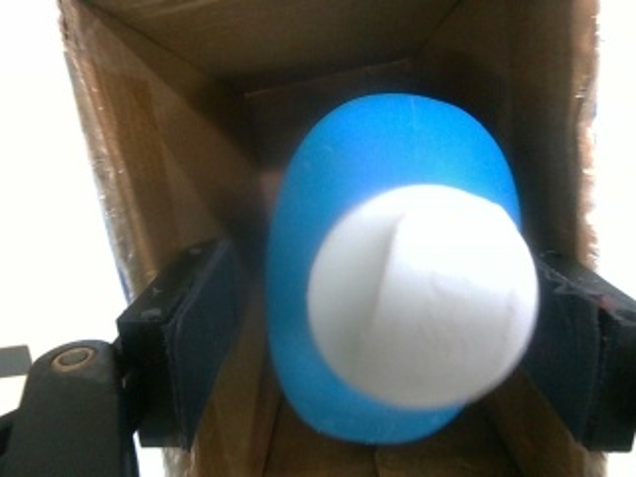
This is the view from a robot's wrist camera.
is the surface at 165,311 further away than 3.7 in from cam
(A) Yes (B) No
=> B
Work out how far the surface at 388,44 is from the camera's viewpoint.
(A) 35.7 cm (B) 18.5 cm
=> B
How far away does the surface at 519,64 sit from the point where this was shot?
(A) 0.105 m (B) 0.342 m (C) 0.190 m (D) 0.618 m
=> A
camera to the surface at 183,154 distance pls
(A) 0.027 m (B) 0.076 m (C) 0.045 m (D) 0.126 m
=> D
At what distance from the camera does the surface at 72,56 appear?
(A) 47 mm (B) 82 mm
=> B
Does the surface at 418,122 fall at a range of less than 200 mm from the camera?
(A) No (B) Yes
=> B
